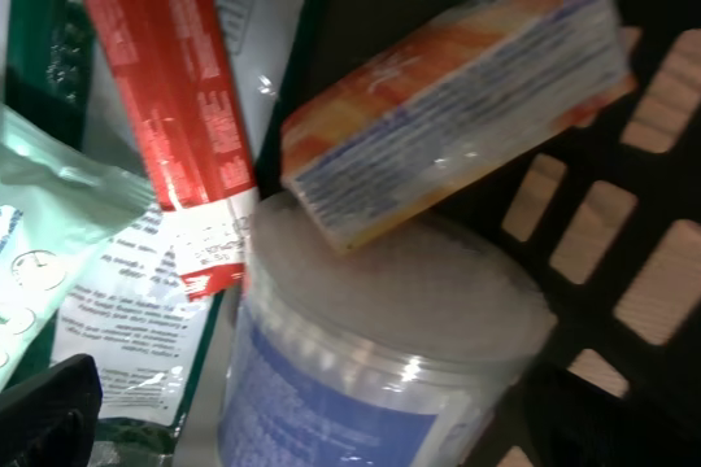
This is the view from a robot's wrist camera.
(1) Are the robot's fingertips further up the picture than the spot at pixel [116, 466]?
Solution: Yes.
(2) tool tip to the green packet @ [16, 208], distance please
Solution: About 0.089 metres.
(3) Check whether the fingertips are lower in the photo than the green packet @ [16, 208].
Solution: Yes.
